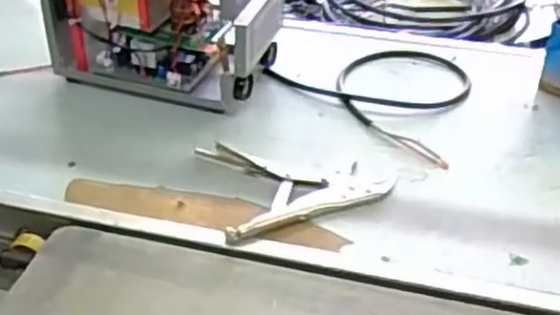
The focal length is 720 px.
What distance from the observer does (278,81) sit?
1.005 metres

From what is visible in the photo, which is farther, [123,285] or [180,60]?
[180,60]

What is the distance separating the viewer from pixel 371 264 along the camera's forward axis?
2.410 feet

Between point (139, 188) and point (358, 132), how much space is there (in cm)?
28.6

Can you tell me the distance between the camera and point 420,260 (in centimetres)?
73.9

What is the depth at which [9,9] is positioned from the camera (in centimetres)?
135.8

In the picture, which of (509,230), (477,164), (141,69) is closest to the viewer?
(509,230)

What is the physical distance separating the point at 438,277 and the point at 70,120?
1.650 feet

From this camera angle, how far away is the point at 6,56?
1379 mm

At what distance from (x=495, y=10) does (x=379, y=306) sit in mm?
829

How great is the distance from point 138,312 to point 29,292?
0.111 meters

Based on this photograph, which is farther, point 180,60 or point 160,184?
point 180,60

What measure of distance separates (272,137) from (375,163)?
0.428 ft

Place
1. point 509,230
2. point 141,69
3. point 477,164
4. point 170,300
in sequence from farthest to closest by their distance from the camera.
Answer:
point 141,69 → point 477,164 → point 509,230 → point 170,300

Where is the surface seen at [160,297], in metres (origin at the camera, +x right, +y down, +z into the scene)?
(-0.116, 0.135, 0.691)

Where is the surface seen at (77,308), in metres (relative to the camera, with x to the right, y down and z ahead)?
(-0.191, 0.143, 0.676)

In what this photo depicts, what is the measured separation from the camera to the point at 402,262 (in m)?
0.735

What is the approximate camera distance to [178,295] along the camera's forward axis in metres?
0.695

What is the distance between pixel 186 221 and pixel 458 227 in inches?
11.43

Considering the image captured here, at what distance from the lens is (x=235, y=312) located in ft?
2.246

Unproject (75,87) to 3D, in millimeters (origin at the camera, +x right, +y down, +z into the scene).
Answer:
(-283, -97, 993)

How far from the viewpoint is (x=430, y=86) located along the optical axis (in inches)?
39.85

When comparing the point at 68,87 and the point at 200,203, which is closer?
the point at 200,203
